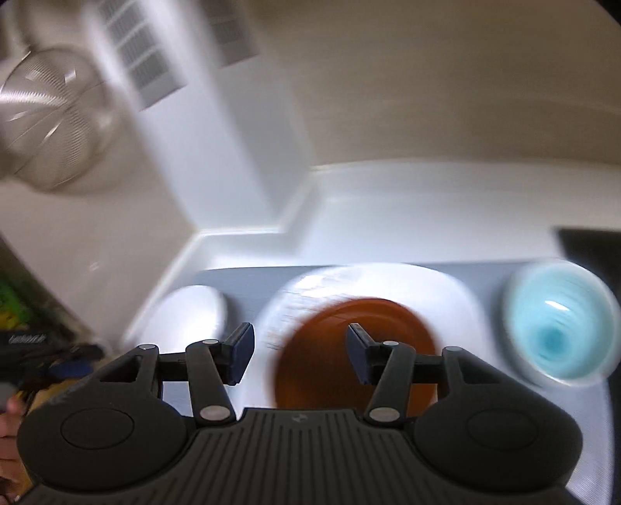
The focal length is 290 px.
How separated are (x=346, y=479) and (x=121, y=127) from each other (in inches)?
15.79

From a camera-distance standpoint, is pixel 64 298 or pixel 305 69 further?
pixel 305 69

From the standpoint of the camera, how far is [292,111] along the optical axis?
38.2 cm

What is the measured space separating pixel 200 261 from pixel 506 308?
0.405 metres

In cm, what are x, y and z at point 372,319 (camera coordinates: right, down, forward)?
(6.3, 5.7, 27.0)

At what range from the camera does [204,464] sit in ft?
0.130

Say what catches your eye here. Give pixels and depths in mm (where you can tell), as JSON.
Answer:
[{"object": "grey mat", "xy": [233, 277], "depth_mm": 390}, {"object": "white bowl", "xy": [194, 311], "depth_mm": 308}, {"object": "white flowered plate", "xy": [439, 287], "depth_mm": 247}, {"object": "brown plate", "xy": [320, 359], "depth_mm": 259}, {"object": "metal strainer", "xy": [51, 116]}, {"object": "blue bowl", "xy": [559, 330]}]

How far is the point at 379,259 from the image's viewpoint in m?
0.346

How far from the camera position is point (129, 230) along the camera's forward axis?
0.318 meters

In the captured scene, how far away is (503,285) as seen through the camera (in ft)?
0.827

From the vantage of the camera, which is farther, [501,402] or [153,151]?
[153,151]

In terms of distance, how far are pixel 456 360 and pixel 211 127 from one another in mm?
317

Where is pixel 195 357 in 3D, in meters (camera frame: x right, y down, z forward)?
(-0.035, 0.030, 0.081)

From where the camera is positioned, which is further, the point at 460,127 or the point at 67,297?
the point at 460,127

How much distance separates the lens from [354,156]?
42.0 cm

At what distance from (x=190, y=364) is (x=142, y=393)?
2.1 centimetres

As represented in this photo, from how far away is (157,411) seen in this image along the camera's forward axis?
0.052 m

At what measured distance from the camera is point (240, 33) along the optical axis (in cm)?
26.9
